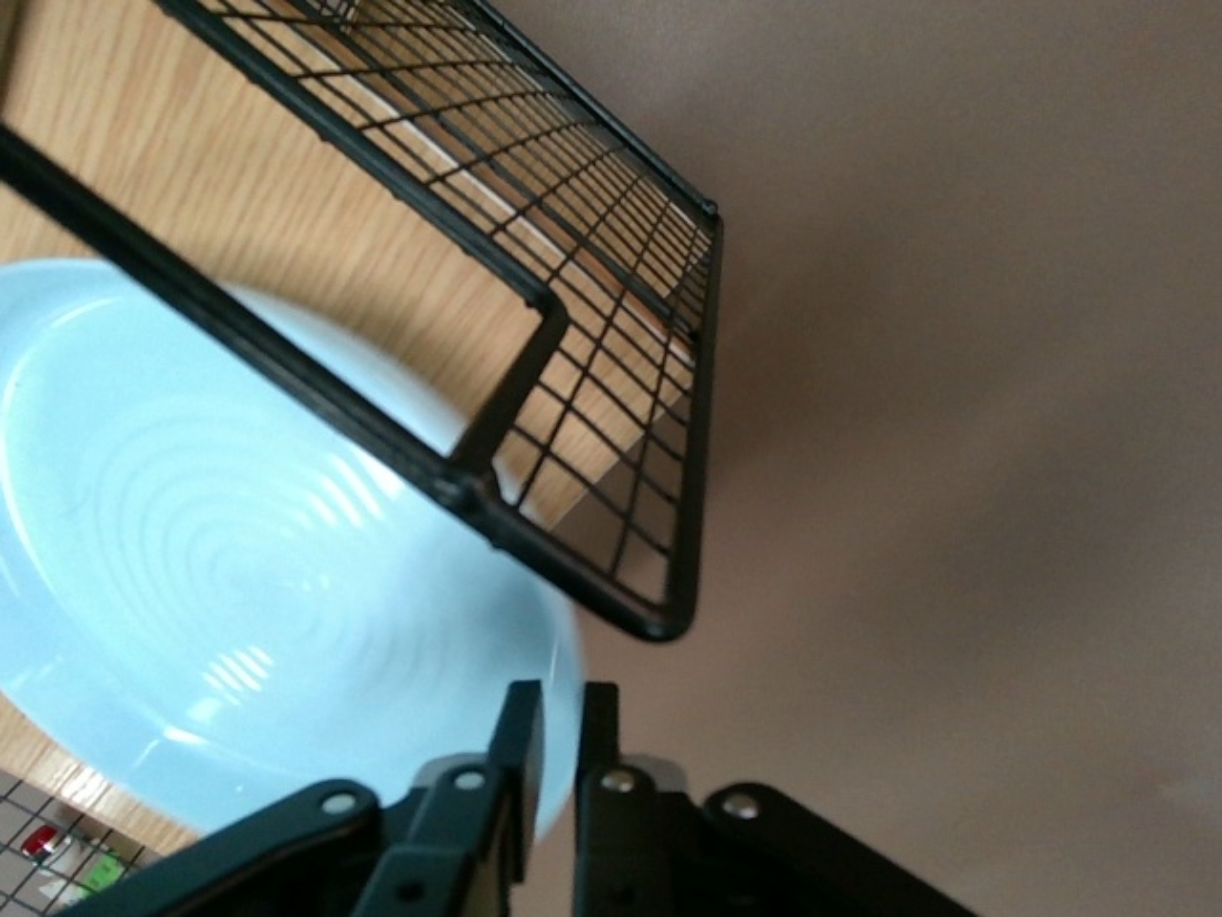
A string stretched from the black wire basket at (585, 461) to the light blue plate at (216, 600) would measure 9.7 cm.
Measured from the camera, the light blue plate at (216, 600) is 17.9 cm away.
